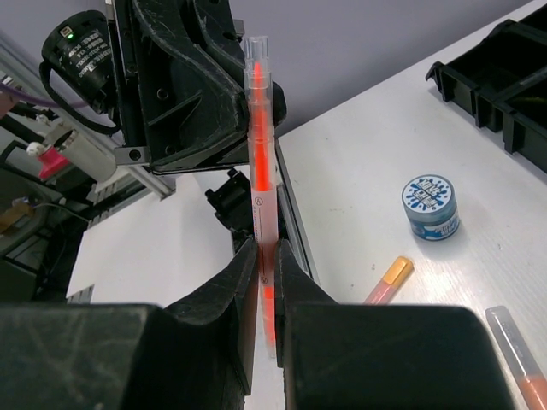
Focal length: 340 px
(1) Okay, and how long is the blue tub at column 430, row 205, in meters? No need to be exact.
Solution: 0.09 meters.
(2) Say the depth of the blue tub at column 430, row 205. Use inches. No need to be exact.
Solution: 17 inches.
